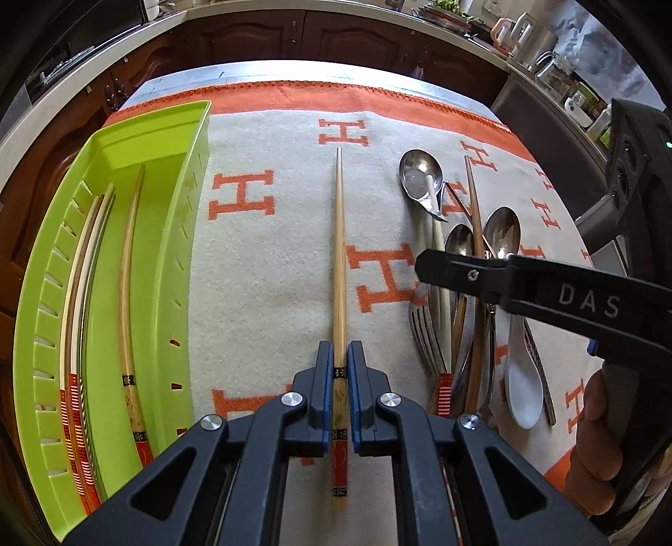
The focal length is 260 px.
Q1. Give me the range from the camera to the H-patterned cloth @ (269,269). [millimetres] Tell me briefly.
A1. Relative to the camera, the H-patterned cloth @ (269,269) sits at a depth of 147 mm.

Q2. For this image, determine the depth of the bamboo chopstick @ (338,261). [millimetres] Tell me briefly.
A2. The bamboo chopstick @ (338,261) is at a depth of 151 mm.

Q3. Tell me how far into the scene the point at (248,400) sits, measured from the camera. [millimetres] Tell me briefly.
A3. The point at (248,400) has a depth from the camera of 117 mm.

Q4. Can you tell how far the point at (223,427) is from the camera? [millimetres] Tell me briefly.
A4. The z-distance from the camera to the point at (223,427) is 62 mm.

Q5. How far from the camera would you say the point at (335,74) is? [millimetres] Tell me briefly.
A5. The point at (335,74) is at a depth of 289 mm.

